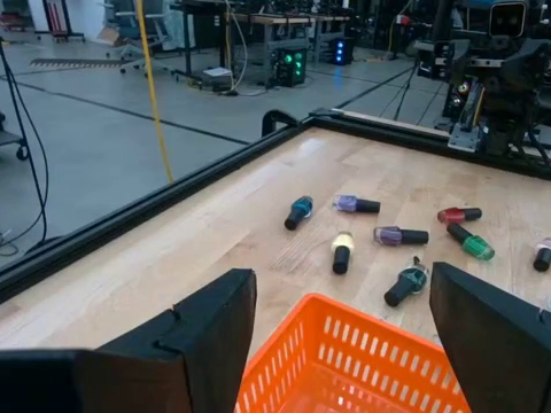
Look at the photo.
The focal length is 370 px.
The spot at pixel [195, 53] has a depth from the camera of 5.35 m.
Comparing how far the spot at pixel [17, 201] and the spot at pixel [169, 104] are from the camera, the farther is the spot at pixel [169, 104].
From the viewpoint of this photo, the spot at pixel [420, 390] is 0.24 m away.
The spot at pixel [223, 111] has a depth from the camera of 3.87 m.
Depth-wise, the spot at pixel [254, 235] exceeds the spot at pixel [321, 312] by 0.17 m.
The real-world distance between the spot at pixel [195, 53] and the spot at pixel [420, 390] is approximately 5.73 m.
